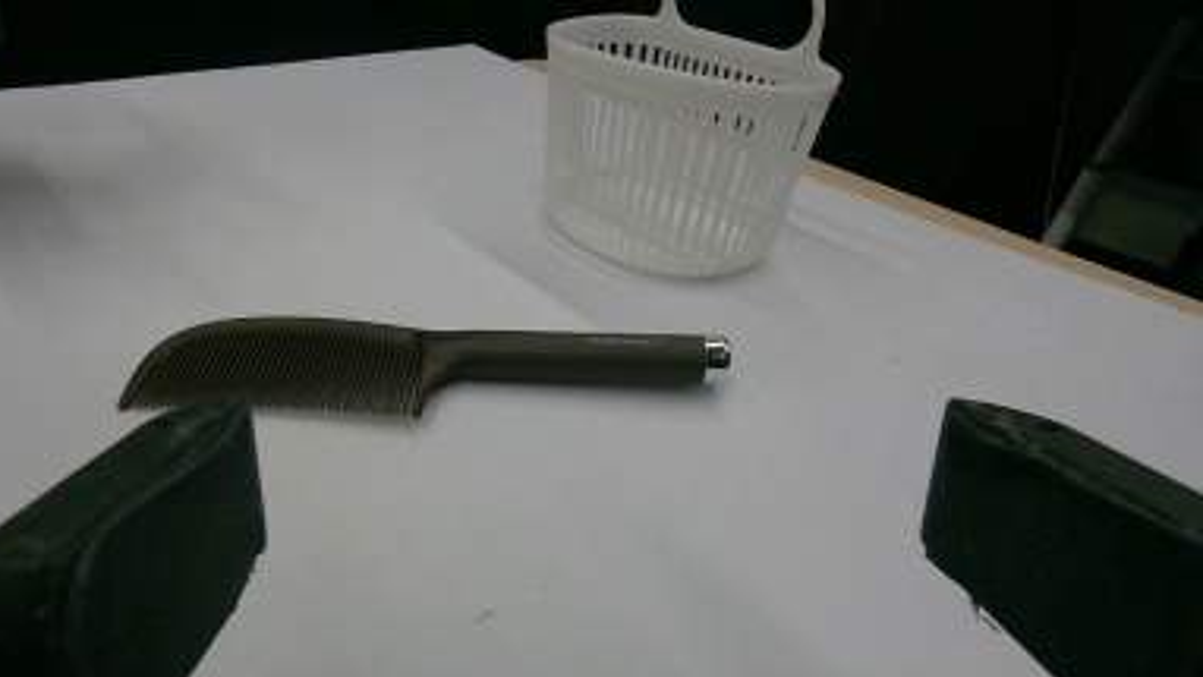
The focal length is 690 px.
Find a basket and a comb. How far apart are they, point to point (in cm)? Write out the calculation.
Basket: pixel (684, 105), depth ≈ 28.2 cm
Comb: pixel (288, 363), depth ≈ 25.3 cm
Offset across the image ≈ 18.7 cm
Depth offset = 28.2 - 25.3 = 2.9 cm
Distance = √(offset across the image² + depth offset²) = √(18.7² + 2.9²) = 18.9 cm
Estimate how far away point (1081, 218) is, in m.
1.413
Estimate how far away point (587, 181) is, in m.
0.331
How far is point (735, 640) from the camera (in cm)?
18.5
